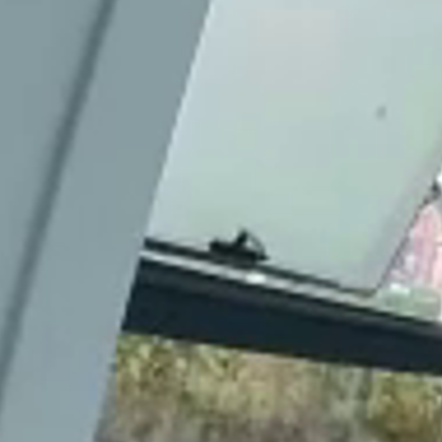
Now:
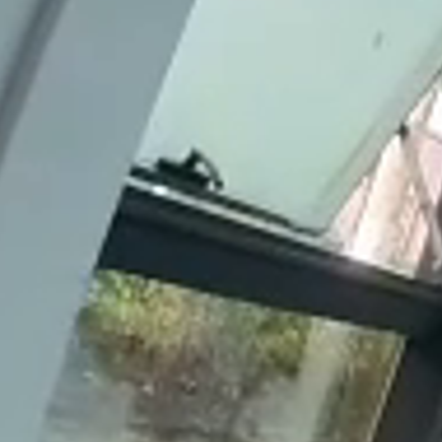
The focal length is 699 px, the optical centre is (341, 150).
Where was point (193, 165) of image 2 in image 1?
[242, 243]
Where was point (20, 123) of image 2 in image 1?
[52, 220]
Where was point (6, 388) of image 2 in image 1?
[59, 420]
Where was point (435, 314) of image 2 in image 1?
out of view
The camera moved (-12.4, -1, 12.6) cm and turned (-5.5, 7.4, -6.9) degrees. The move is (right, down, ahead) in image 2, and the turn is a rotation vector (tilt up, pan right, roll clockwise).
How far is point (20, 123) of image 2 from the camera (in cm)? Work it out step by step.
Same point in image 1: (52, 220)
Lens distortion: too large to triangulate
Depth by eye ~ 42.7 cm
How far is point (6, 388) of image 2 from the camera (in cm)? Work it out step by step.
Same point in image 1: (59, 420)
Lens distortion: too large to triangulate
Depth by eye ~ 44.1 cm
